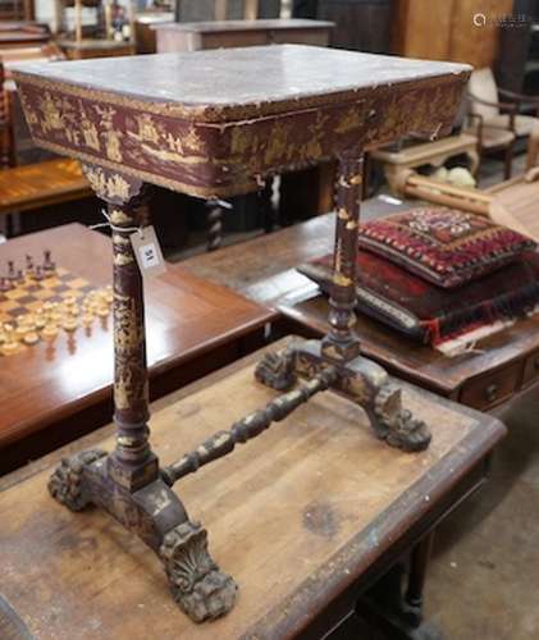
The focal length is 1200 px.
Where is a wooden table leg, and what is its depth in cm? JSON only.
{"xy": [133, 449], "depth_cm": 168.3}
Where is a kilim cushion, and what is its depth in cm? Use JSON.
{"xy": [443, 243], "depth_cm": 246.5}
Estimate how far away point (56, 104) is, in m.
1.57
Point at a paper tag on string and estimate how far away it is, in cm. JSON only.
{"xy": [147, 252], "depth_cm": 157.8}
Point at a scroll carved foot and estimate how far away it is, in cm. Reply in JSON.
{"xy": [196, 574], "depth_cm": 163.5}
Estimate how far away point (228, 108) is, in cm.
139.1
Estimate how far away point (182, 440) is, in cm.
197.5
